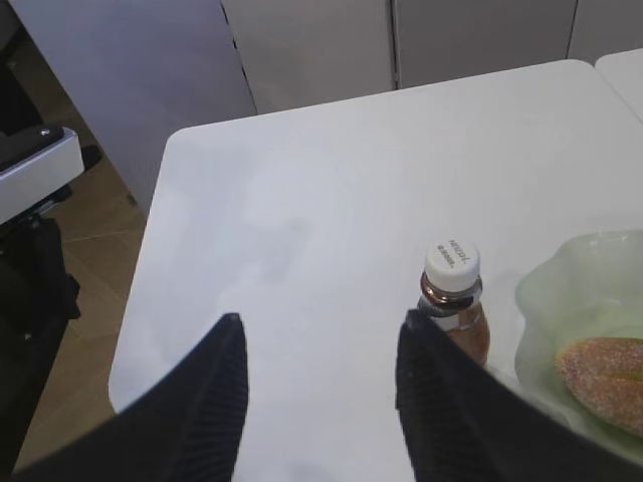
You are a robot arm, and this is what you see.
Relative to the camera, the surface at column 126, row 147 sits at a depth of one hundred twenty-two centimetres.
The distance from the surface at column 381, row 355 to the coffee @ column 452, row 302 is sixteen centimetres.
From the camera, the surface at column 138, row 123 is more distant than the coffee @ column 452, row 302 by eighty-six centimetres.
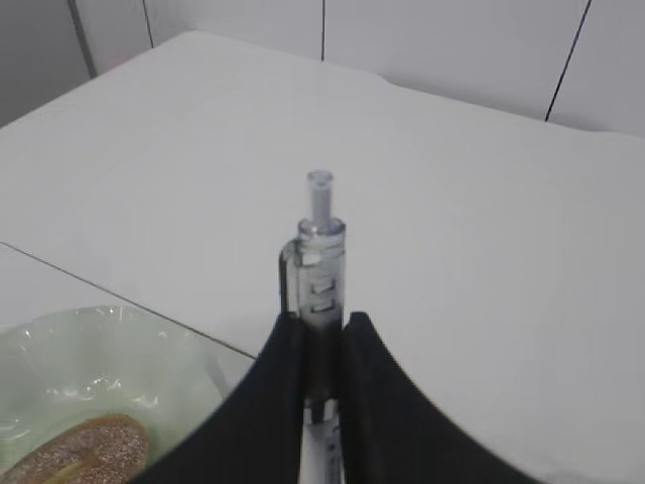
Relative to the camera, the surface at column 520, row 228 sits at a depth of fifty-nine centimetres.
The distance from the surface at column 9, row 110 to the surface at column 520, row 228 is one hundred two centimetres.
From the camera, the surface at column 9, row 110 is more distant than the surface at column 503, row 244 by forty-six centimetres.
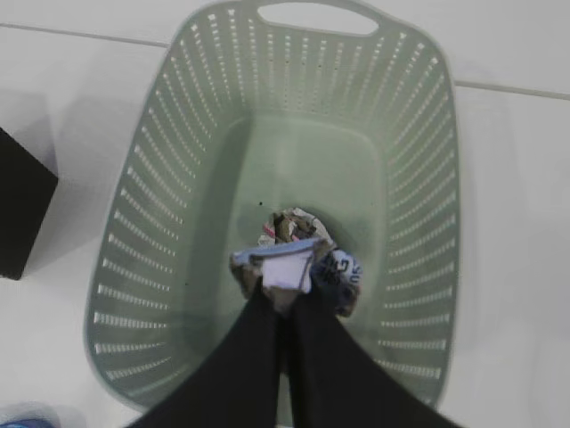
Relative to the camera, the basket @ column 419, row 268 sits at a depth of twenty-three centimetres.
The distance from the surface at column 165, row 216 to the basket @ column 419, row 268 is fifteen centimetres.
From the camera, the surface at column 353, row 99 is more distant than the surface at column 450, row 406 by four centimetres.
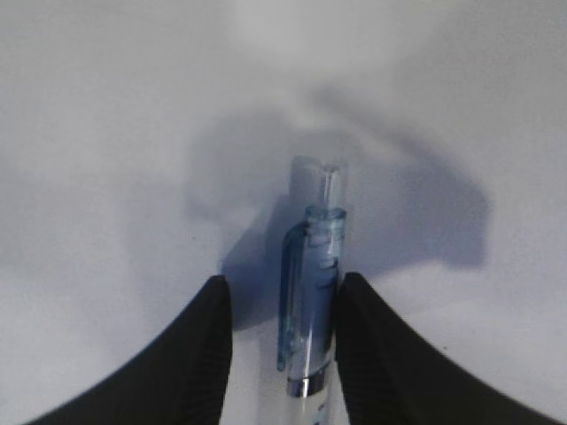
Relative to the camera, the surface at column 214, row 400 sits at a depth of ten centimetres.
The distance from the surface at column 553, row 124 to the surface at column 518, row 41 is two centimetres.
